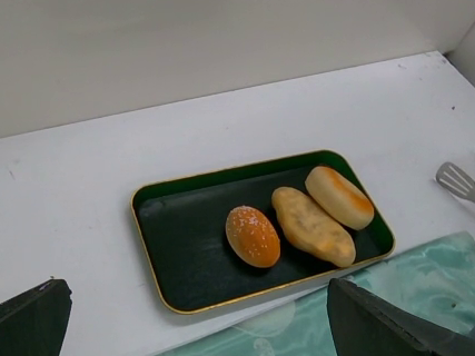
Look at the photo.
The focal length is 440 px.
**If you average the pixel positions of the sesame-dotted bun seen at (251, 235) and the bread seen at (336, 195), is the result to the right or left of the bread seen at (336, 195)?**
left

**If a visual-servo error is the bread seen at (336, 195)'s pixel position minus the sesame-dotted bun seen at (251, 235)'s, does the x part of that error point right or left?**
right

